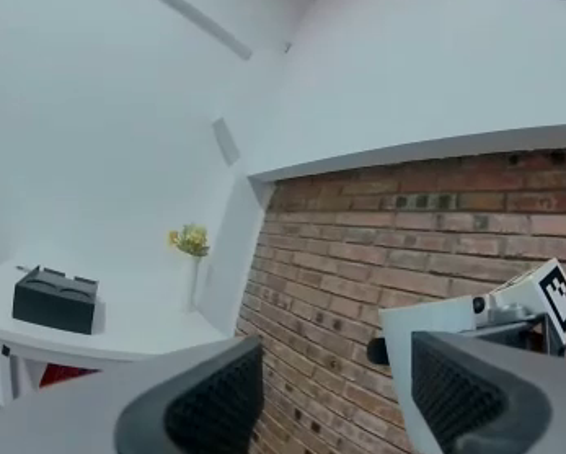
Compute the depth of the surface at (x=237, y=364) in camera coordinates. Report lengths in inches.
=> 3 in
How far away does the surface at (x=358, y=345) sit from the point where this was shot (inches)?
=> 25 in
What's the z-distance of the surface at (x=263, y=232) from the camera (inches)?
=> 47 in
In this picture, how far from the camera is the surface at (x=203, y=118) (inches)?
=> 46 in
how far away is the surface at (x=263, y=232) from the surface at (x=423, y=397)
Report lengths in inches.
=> 44 in
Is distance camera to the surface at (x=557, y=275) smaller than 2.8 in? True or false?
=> false
